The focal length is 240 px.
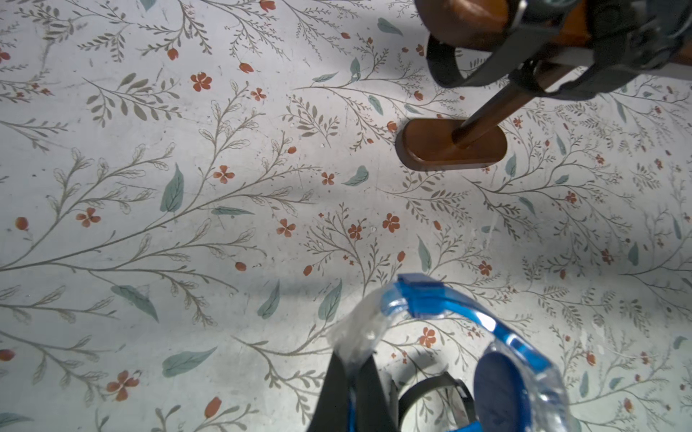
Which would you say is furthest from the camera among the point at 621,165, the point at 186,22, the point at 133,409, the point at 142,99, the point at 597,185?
the point at 621,165

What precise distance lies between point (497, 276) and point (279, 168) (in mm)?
225

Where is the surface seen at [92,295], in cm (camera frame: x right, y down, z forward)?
(-15.9, 4.7, 15.1)

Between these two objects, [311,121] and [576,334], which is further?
[576,334]

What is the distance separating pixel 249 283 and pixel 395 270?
0.117 meters

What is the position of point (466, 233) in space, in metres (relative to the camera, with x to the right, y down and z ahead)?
(0.118, 0.016, 0.237)

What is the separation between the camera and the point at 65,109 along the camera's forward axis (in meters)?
0.170

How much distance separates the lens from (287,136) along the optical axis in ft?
0.688

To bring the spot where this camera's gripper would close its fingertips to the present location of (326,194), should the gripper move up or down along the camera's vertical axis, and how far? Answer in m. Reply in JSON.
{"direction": "up", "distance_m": 0.067}

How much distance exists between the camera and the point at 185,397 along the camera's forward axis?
153 mm

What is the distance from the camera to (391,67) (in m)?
0.259

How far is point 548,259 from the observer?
0.258 metres

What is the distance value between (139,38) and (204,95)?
0.065m

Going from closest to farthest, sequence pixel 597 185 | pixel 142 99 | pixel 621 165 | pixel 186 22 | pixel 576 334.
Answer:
pixel 142 99
pixel 186 22
pixel 576 334
pixel 597 185
pixel 621 165

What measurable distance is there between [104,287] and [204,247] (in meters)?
0.060

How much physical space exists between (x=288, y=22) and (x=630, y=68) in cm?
25.2

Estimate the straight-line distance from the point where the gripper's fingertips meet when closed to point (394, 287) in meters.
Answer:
0.036

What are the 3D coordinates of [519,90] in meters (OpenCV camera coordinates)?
(0.105, -0.071, 0.145)

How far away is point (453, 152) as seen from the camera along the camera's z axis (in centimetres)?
23.2

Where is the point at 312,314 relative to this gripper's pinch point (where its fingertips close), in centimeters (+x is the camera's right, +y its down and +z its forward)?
(-2.5, 1.9, 8.8)

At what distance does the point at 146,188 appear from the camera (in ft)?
0.566

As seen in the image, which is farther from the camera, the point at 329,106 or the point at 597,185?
the point at 597,185

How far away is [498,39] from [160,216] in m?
0.216

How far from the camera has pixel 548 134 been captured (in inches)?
11.94

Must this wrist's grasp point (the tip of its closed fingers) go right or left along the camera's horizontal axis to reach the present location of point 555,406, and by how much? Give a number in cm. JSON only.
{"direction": "right", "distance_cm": 6.2}

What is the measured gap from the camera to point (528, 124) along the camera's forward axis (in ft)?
0.975
